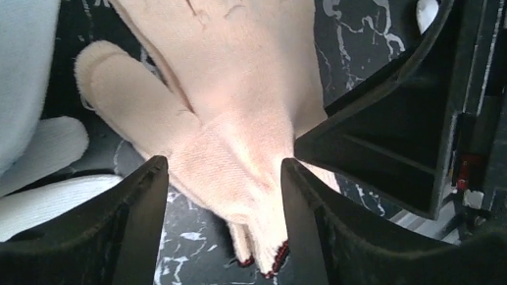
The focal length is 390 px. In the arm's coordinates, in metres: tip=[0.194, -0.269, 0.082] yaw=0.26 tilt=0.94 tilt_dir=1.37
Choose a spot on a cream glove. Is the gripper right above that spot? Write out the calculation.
Cream glove: at (234, 106)
Going straight down, the gripper lands at: (165, 147)
Offset right in the image ≈ 0.041 m
Offset up in the image ≈ 0.021 m
Image right, in the arm's axes = (cos(yaw), sin(yaw)) = (cos(0.26), sin(0.26)) = (0.966, 0.257)
Image up, in the arm's axes = (-sin(yaw), cos(yaw)) = (-0.257, 0.966)
Move = offset right * image right + offset up * image up = 0.041 * (0.966, 0.257) + 0.021 * (-0.257, 0.966) = (0.034, 0.031) m
Target = tip + move = (0.194, -0.269) + (0.034, 0.031) = (0.228, -0.238) m
Distance to move = sqrt(0.034^2 + 0.031^2) = 0.046 m
Lined up (within 0.02 m)? 0.046 >= 0.02, so no
